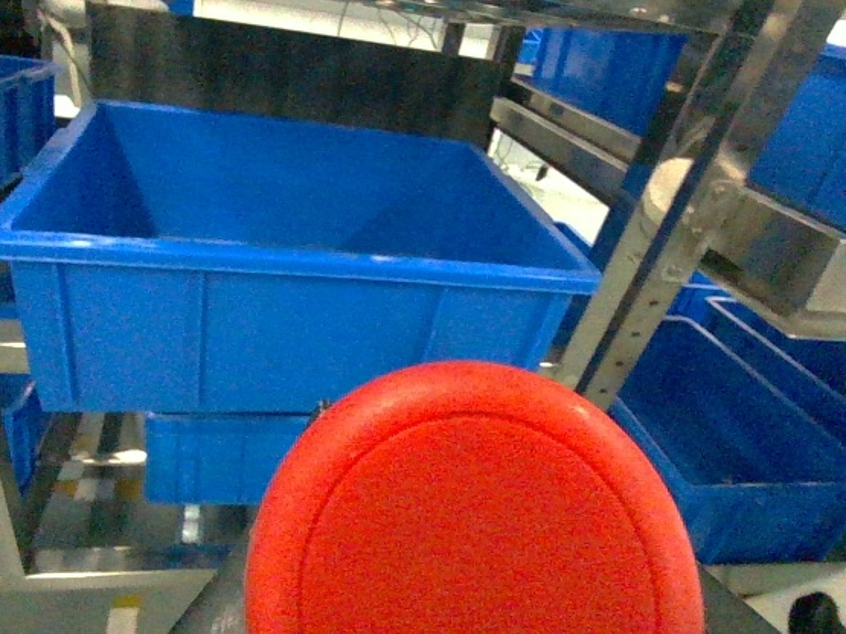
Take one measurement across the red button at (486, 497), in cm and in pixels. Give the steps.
True size ≈ 4.7 cm
Edge pixels: (264, 497), (671, 497)
Size in the image = 671 − 264 = 407 px
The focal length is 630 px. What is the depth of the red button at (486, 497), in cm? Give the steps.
Depth = focal length × true size ÷ size in the image = 630 × 4.7 ÷ 407 = 7.3 cm
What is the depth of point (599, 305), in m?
0.670
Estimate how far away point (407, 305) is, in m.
0.478
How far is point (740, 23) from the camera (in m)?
0.519
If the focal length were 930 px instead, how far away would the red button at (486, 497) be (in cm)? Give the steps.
Depth = focal length × true size ÷ size in the image = 930 × 4.7 ÷ 407 = 10.7 cm
